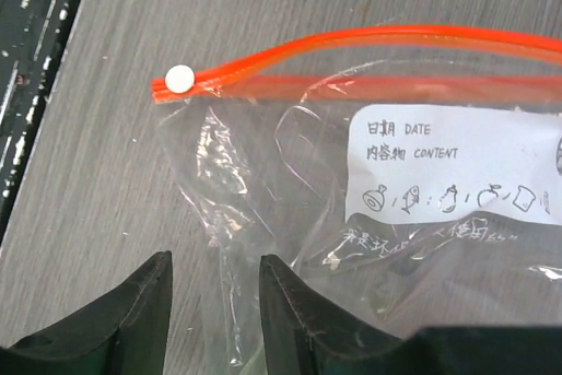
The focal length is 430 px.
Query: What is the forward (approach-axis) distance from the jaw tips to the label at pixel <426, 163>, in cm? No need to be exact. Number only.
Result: 5
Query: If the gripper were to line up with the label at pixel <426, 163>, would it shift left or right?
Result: right
